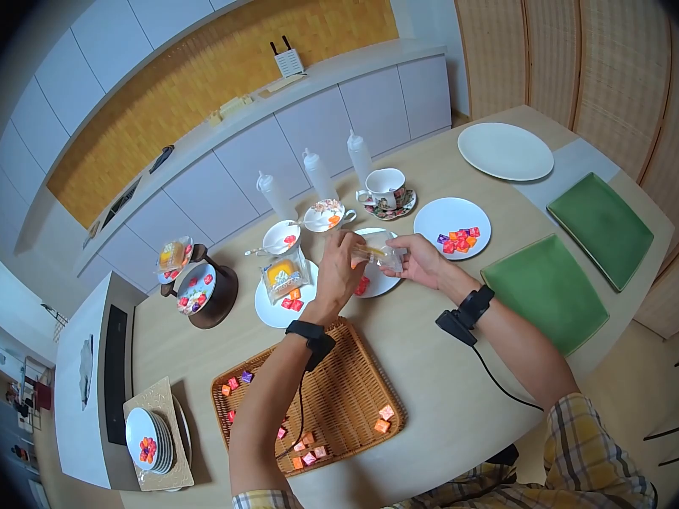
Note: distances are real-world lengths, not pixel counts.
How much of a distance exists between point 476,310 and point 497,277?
0.447 ft

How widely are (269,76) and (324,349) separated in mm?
2200

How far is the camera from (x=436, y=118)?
5.797 feet

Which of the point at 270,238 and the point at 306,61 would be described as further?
the point at 306,61

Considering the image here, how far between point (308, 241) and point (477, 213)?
426mm

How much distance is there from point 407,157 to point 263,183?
0.425 metres

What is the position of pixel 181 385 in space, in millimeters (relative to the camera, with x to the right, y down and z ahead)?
(-476, 383, 599)

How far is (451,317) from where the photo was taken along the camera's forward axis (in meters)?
0.358

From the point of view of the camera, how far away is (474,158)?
0.623m

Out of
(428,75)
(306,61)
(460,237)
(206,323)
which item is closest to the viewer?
(460,237)

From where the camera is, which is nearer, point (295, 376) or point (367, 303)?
point (295, 376)

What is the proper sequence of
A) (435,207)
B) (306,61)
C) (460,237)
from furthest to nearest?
1. (306,61)
2. (435,207)
3. (460,237)

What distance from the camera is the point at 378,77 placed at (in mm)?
1482

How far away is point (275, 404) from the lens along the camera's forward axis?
293 millimetres

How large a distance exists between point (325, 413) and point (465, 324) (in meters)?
0.292

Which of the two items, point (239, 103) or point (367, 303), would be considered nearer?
point (367, 303)

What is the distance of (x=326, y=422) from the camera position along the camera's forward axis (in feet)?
1.320

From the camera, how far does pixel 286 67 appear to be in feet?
5.230

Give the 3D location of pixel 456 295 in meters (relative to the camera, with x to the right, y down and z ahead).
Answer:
(0.171, 0.060, 0.353)

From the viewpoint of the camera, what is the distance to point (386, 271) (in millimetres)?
464

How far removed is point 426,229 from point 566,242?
1.093 feet

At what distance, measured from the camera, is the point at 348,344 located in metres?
0.476

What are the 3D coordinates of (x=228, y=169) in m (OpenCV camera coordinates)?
(-0.755, -0.570, 1.586)
